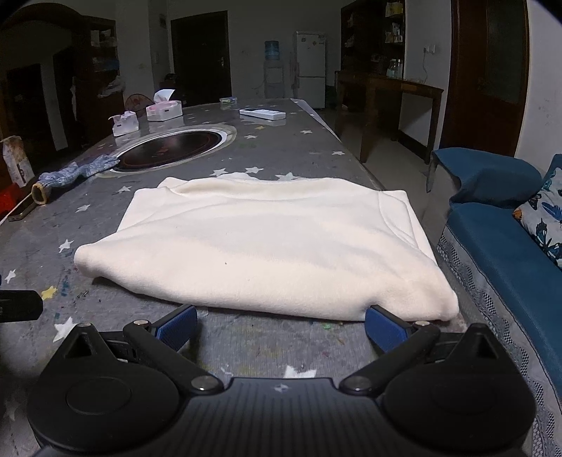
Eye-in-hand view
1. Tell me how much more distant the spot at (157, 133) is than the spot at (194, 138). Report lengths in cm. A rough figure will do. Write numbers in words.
Eight centimetres.
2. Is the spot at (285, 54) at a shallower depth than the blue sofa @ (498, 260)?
No.
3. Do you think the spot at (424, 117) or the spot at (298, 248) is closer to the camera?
The spot at (298, 248).
